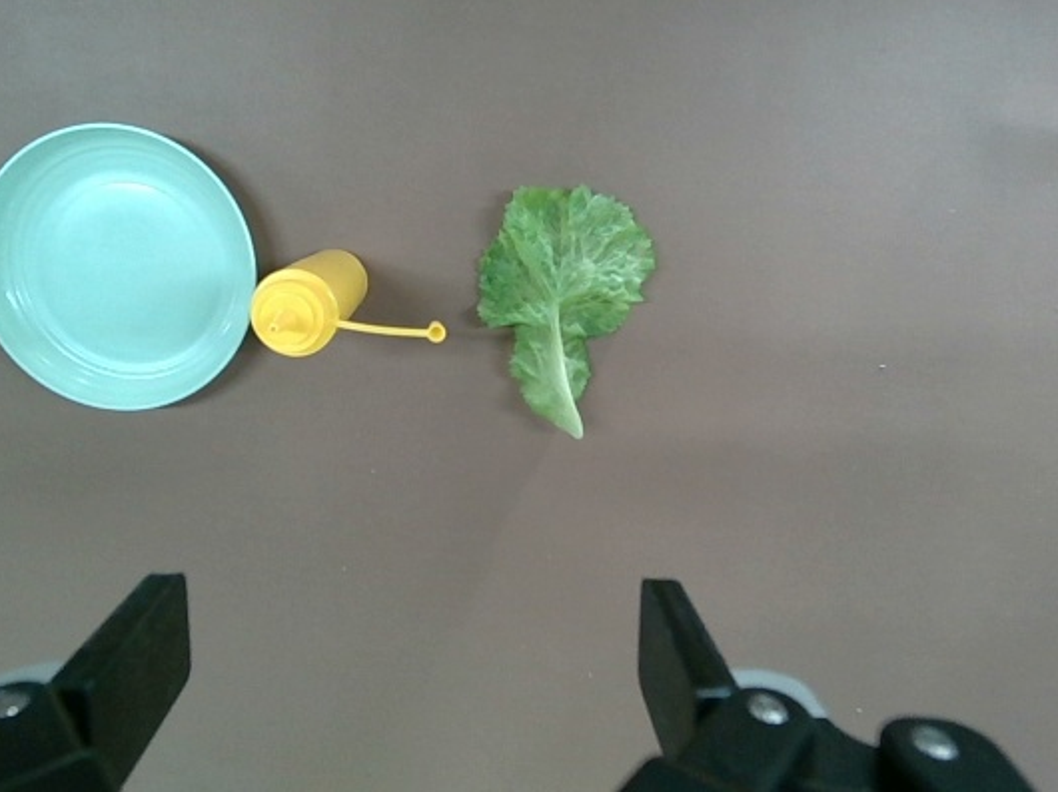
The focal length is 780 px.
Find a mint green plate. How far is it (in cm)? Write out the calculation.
Location: (110, 242)
Edge pixels: (9, 162), (218, 370)
Apparent size = √((218 − 9)² + (370 − 162)²) = 295 px
Physical size ≈ 19.7 cm
Depth = focal length × physical size / apparent size = 780 × 19.7 / 295 = 52.1 cm
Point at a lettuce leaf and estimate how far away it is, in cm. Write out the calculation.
Location: (567, 264)
Edge pixels: (517, 379), (598, 195)
Apparent size = √((598 − 517)² + (379 − 195)²) = 201 px
Physical size ≈ 14.0 cm
Depth = focal length × physical size / apparent size = 780 × 14.0 / 201 = 54.3 cm
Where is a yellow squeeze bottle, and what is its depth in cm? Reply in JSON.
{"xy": [310, 298], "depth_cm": 40.6}
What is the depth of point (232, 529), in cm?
58.7
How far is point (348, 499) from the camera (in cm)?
58.2
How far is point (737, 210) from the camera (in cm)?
53.9
